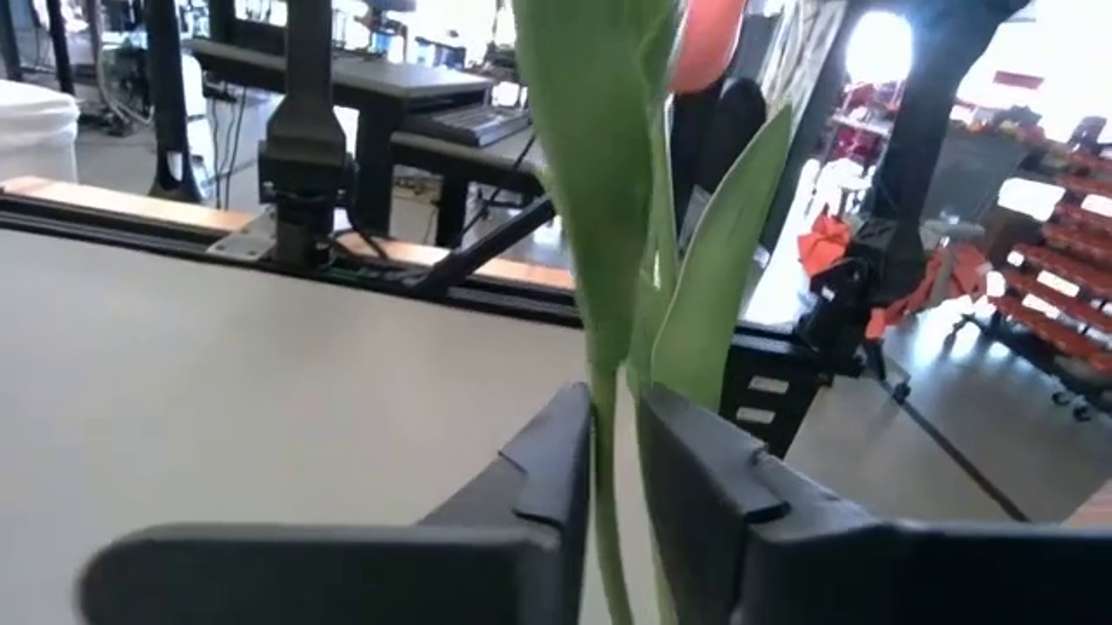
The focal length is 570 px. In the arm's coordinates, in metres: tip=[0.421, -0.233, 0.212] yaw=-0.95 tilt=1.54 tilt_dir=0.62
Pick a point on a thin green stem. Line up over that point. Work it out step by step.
Thin green stem: pixel (603, 375)
Going straight down, the gripper lands at: (612, 415)
Error right in the picture ≈ -0.004 m
Error up in the picture ≈ -0.001 m
Picture right, in the arm's axes = (cos(yaw), sin(yaw)) = (cos(-0.95), sin(-0.95)) = (0.582, -0.813)
Picture up, in the arm's axes = (-sin(yaw), cos(yaw)) = (0.813, 0.582)
Move = error right · picture right + error up · picture up = -0.004 · (0.582, -0.813) + (-0.001) · (0.813, 0.582) = (-0.003, 0.003) m
Target = tip + move = (0.421, -0.233) + (-0.003, 0.003) = (0.418, -0.230) m
Distance to move = √((-0.003)² + 0.003²) = 0.004 m
Lined up already (within 0.02 m)? 0.004 < 0.02, so yes
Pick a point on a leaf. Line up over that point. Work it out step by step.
Leaf: pixel (701, 320)
Going straight down, the gripper lands at: (612, 415)
Error right in the picture ≈ 0.020 m
Error up in the picture ≈ 0.026 m
Picture right, in the arm's axes = (cos(yaw), sin(yaw)) = (cos(-0.95), sin(-0.95)) = (0.582, -0.813)
Picture up, in the arm's axes = (-sin(yaw), cos(yaw)) = (0.813, 0.582)
Move = error right · picture right + error up · picture up = 0.020 · (0.582, -0.813) + 0.026 · (0.813, 0.582) = (0.033, -0.001) m
Target = tip + move = (0.421, -0.233) + (0.033, -0.001) = (0.454, -0.234) m
Distance to move = √(0.033² + (-0.001)²) = 0.033 m
Lined up already (within 0.02 m)? 0.033 ≥ 0.02, so no
